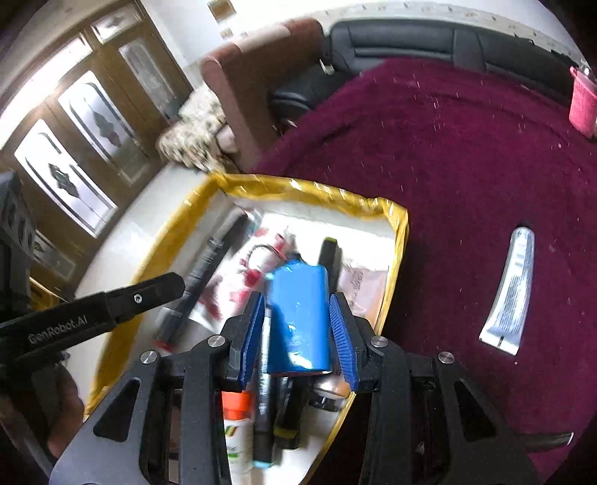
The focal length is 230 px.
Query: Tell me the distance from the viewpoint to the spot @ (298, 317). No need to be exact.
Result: 11 cm.
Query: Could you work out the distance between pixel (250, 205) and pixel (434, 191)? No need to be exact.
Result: 18 cm.
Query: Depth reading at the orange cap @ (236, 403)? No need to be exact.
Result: 11 cm.
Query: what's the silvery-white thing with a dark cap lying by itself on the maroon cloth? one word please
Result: tube
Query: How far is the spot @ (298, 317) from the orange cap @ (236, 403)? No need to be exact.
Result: 7 cm.
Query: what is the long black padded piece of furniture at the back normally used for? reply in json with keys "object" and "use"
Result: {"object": "sofa", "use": "sitting"}
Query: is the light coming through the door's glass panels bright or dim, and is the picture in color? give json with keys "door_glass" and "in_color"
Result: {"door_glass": "bright", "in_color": true}
